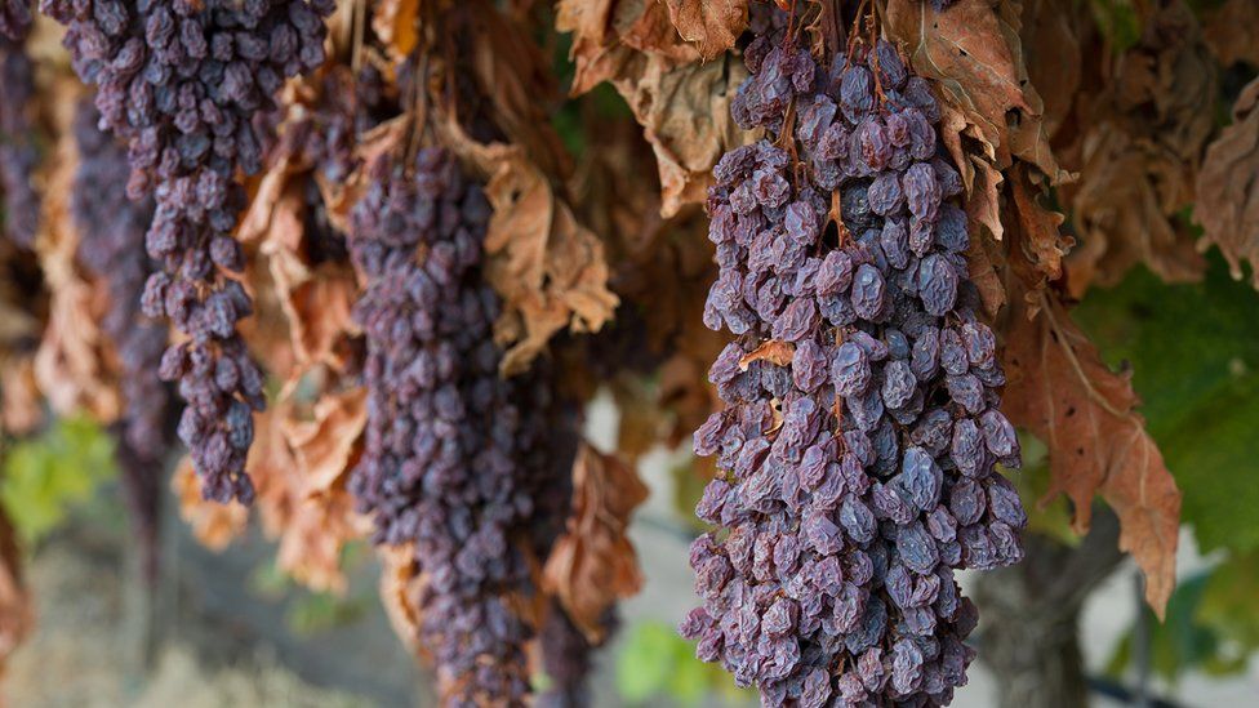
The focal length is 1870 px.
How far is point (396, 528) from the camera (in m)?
0.759
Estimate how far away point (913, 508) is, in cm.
55.8
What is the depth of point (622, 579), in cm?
81.8
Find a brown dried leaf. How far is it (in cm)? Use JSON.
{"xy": [1091, 437], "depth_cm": 67.0}
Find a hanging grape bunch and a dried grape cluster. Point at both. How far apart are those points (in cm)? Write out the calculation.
Hanging grape bunch: pixel (848, 395), depth ≈ 55.6 cm
Dried grape cluster: pixel (449, 427), depth ≈ 73.9 cm
Offset in the image plane ≈ 13.7 cm
Depth offset = 73.9 - 55.6 = 18.3 cm
Total distance = sqrt(offset in the image plane^2 + depth offset^2) = sqrt(13.7^2 + 18.3^2) = 22.9 cm
